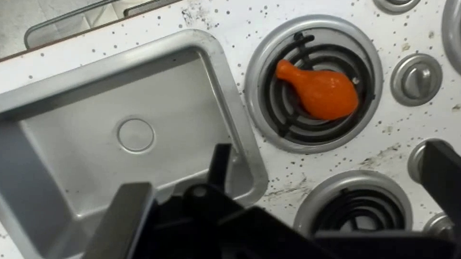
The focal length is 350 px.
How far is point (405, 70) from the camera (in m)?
0.334
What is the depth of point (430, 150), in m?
0.155
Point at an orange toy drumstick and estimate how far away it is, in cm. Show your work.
Pixel: (326, 93)
Endpoints: (310, 116), (320, 70)
Span in pixels = sqrt((320 - 310)^2 + (116 - 70)^2) = 47 px
Physical span ≈ 4.3 cm
Distance from the camera = focal length * physical span / span in pixels = 350 * 4.3 / 47 = 32.0 cm
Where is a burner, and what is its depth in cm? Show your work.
Pixel: (332, 55)
Endpoints: (246, 102), (381, 65)
Span in pixels = sqrt((381 - 246)^2 + (102 - 65)^2) = 140 px
Physical span ≈ 12.9 cm
Distance from the camera = focal length * physical span / span in pixels = 350 * 12.9 / 140 = 32.2 cm
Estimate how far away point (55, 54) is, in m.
0.294
